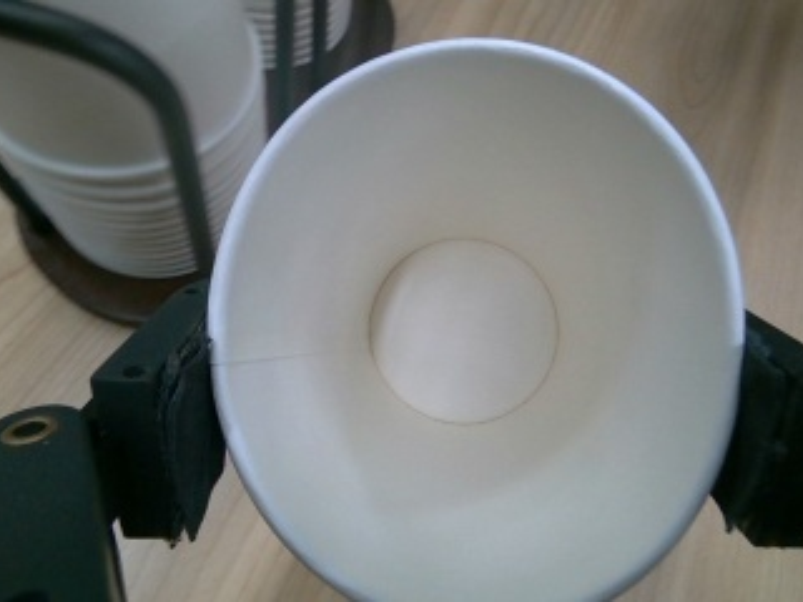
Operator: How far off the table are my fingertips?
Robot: 9.2 cm
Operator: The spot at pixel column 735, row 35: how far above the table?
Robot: 0.0 cm
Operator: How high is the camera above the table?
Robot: 19.7 cm
